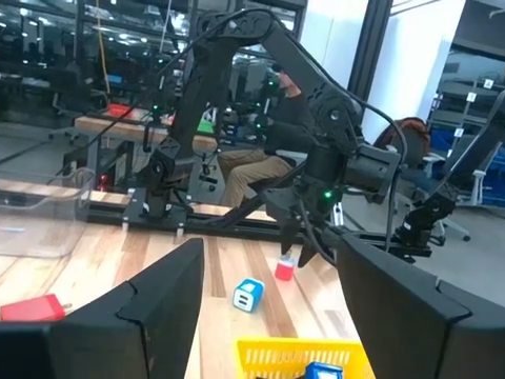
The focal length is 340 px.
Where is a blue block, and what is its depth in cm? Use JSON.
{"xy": [247, 295], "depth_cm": 48.6}
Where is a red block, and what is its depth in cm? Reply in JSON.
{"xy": [42, 308], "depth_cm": 38.4}
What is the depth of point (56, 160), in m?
3.846
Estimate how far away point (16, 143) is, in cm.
418.7
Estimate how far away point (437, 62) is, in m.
4.342
